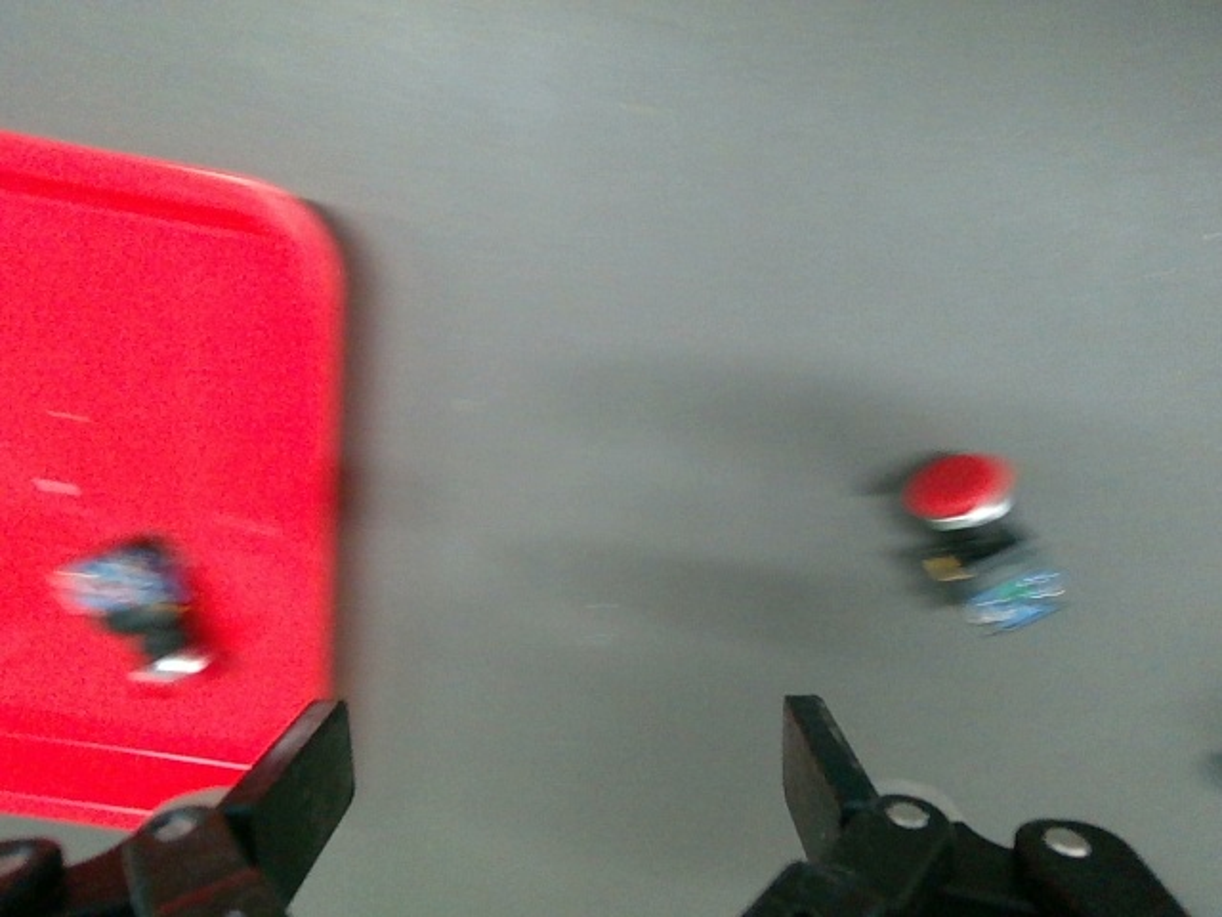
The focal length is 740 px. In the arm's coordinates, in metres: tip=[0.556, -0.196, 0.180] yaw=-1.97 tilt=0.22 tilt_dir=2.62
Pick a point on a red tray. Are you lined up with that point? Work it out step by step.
Red tray: pixel (172, 342)
Going straight down, the gripper lands at: (605, 477)
Offset right in the image ~ -0.190 m
Offset up in the image ~ 0.065 m
Image right, in the arm's axes = (cos(yaw), sin(yaw)) = (cos(-1.97), sin(-1.97)) = (-0.389, -0.921)
Image up, in the arm's axes = (-sin(yaw), cos(yaw)) = (0.921, -0.389)
Move = offset right * image right + offset up * image up = -0.190 * (-0.389, -0.921) + 0.065 * (0.921, -0.389) = (0.134, 0.150) m
Goal = tip + move = (0.556, -0.196) + (0.134, 0.150) = (0.690, -0.046) m
Distance to move = sqrt(0.134**2 + 0.150**2) = 0.201 m
Lined up (within 0.02 m)? 0.201 >= 0.02, so no
